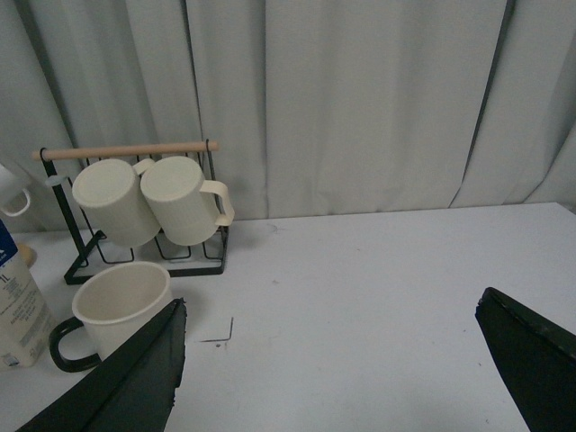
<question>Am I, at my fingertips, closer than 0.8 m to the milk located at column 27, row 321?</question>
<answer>Yes.</answer>
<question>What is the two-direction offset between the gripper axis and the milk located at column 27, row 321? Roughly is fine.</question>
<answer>0.29 m to the left and 0.22 m down.</answer>
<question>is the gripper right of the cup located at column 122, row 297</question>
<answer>Yes.</answer>
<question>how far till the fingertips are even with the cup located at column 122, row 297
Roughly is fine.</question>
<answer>0.23 m.</answer>
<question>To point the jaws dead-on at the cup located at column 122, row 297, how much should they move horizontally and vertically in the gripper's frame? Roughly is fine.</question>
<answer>0.20 m to the left and 0.21 m down.</answer>
